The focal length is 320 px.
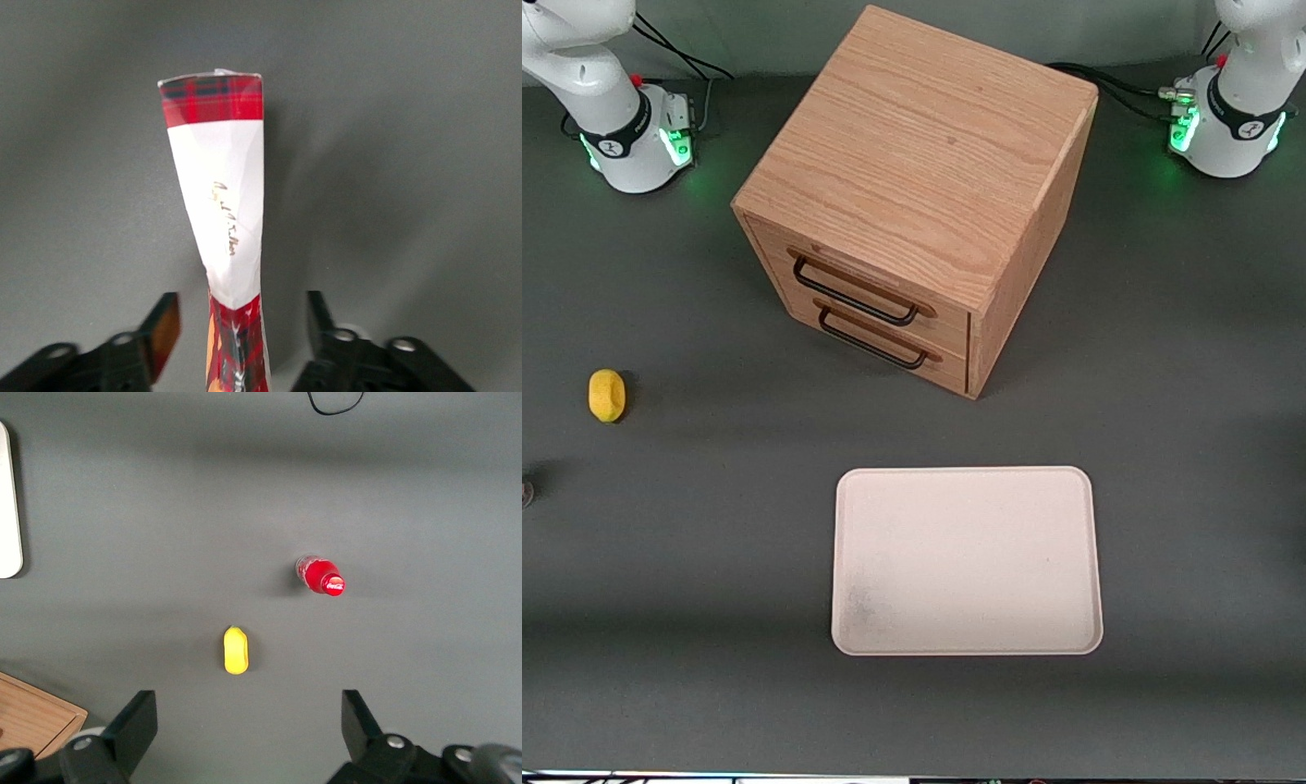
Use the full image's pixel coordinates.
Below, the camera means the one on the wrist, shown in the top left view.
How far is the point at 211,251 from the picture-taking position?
0.422 ft

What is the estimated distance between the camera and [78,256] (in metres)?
0.233

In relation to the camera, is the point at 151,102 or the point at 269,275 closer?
the point at 151,102

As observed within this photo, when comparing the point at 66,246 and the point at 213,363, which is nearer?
the point at 213,363

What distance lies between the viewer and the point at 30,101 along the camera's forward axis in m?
0.215

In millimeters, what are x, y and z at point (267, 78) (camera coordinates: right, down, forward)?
(3, -83, 217)

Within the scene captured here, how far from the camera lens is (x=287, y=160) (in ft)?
0.743

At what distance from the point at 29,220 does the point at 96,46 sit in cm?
13.2

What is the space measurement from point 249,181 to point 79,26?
178 millimetres

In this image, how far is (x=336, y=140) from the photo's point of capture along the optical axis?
0.225 meters

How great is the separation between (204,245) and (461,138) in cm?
20.4

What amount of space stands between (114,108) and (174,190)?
69mm

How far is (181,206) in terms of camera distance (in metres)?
0.230

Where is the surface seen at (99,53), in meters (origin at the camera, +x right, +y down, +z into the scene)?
(-0.110, -0.098, 0.211)

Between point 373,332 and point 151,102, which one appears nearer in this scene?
point 151,102

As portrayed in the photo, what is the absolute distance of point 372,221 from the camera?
9.28 inches

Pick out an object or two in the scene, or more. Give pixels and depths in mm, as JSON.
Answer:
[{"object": "red cookie box", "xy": [221, 221], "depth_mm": 124}]

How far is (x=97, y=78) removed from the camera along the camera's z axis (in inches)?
8.42
